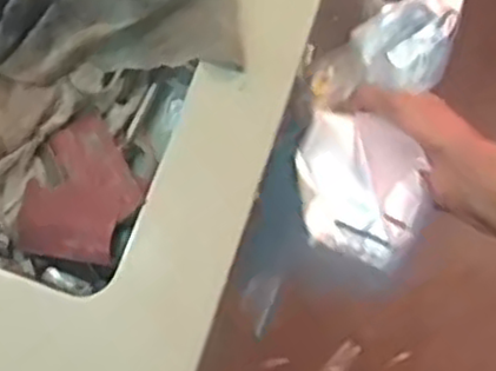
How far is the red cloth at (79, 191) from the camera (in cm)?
50.2
